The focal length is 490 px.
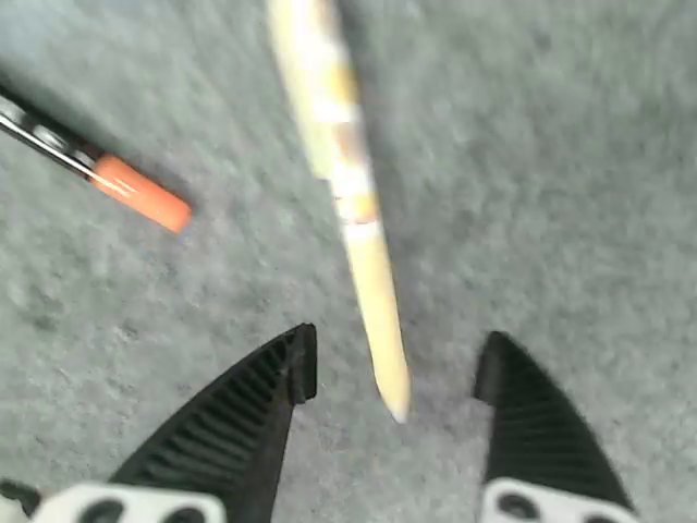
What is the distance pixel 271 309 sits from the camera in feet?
0.56

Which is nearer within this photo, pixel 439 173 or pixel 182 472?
pixel 182 472

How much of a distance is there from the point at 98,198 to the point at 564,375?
0.558 ft

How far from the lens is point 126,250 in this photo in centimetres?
16.2

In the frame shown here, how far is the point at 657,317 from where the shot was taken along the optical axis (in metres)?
0.17

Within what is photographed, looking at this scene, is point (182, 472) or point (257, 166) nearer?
point (182, 472)

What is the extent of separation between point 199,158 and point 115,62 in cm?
3.3

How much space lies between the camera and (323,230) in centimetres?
15.6

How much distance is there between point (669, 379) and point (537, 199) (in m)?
0.09

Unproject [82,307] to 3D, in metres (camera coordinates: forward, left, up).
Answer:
(0.173, 0.091, -0.018)

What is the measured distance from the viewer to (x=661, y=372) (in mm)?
179

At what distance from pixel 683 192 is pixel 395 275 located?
8.8cm

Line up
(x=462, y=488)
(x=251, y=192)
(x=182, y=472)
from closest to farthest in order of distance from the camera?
(x=182, y=472) < (x=251, y=192) < (x=462, y=488)

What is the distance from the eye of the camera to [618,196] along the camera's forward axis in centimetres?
14.7

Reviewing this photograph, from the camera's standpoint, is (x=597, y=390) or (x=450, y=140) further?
(x=597, y=390)

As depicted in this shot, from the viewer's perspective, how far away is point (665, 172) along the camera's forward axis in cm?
14.4

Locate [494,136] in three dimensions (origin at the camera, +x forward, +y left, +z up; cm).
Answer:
(14.0, -4.3, 3.4)

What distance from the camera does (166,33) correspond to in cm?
13.2

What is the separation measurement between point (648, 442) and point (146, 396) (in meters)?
0.20

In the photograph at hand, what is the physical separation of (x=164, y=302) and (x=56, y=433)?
8.7 centimetres

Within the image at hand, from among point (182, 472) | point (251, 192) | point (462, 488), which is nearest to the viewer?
point (182, 472)

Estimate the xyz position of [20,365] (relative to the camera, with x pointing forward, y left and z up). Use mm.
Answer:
(187, 122, -41)

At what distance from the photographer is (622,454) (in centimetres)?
20.0
